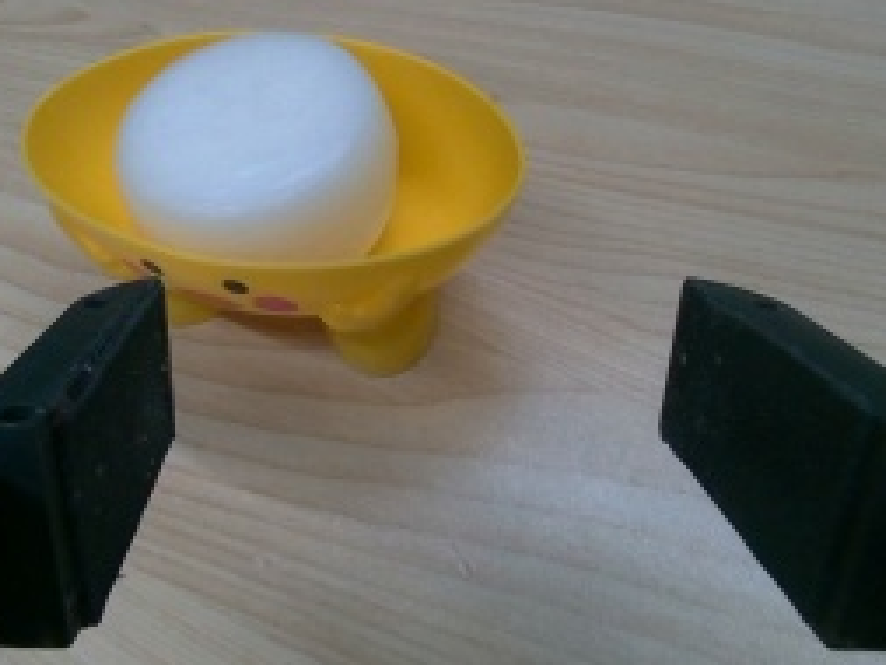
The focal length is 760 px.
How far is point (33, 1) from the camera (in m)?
0.33
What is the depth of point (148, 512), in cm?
18.9
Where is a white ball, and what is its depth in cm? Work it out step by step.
Pixel: (257, 148)
Edges: (117, 147), (393, 147)
Span in the image = 393 - 117 = 276 px
Actual span ~ 6.4 cm
Distance from the camera = focal length * actual span / span in the image = 760 * 6.4 / 276 = 17.6 cm
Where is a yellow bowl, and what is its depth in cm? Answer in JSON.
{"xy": [369, 292], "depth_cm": 16.1}
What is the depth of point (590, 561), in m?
0.17
